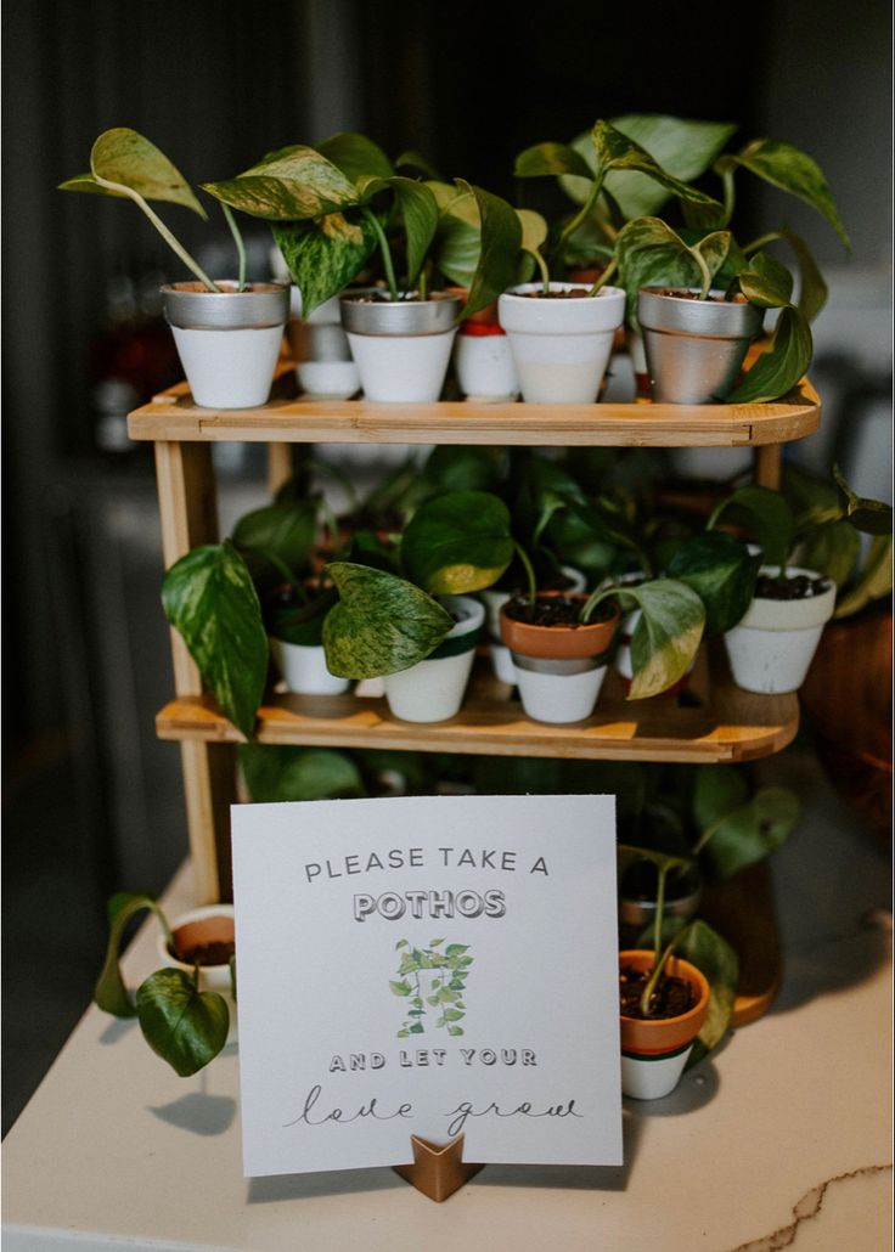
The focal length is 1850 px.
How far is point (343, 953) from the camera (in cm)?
73.4
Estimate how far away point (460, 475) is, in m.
0.881
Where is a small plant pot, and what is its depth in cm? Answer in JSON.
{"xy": [659, 1035], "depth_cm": 77.2}
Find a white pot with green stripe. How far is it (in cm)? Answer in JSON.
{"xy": [439, 669], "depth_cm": 80.2}
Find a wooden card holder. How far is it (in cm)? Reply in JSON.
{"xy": [437, 1167], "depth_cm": 73.6}
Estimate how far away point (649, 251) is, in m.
0.777
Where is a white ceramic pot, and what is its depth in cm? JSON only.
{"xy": [207, 971], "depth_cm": 82.2}
